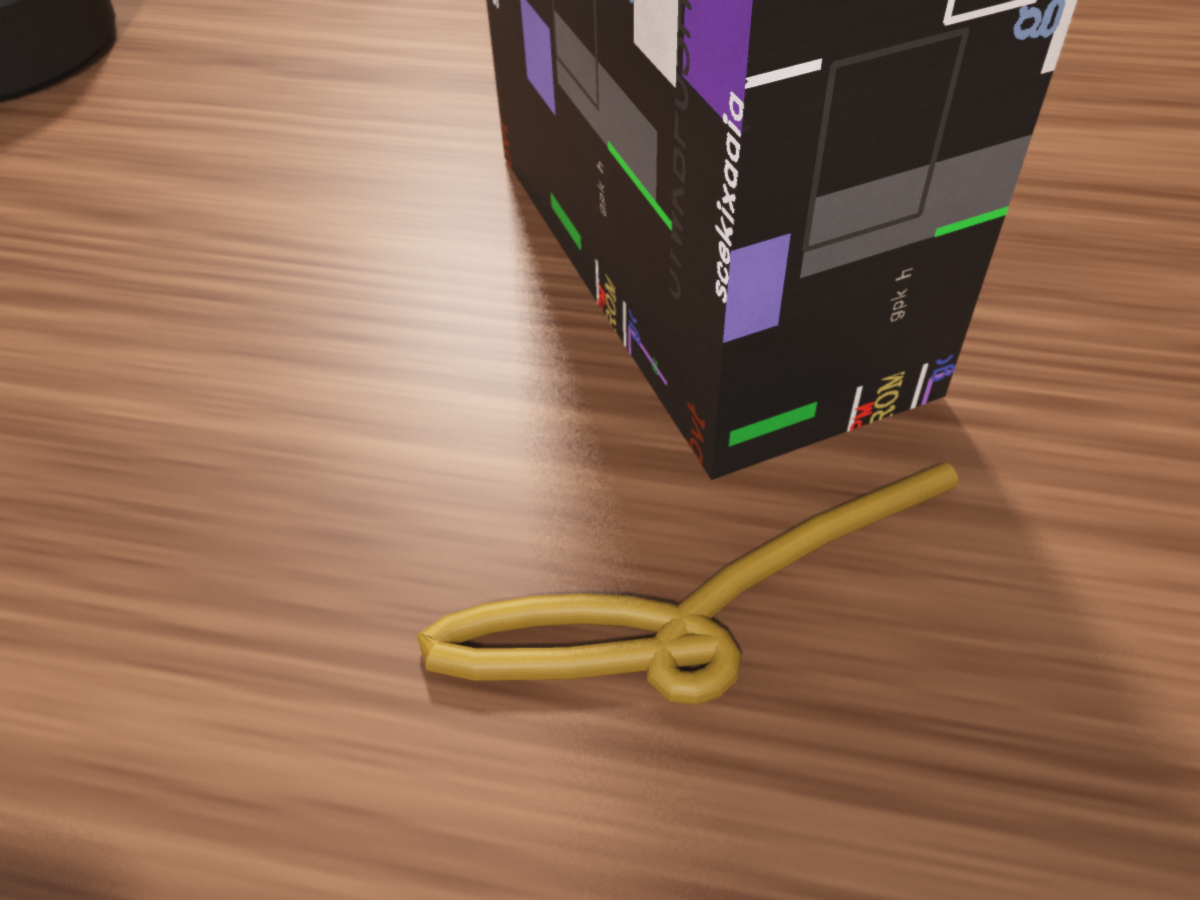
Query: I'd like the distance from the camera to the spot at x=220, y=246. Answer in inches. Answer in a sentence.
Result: It's about 12 inches away.
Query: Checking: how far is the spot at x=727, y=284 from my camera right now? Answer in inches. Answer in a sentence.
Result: It's 7 inches away.
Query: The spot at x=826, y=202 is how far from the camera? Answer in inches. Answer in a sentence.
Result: That's 7 inches.
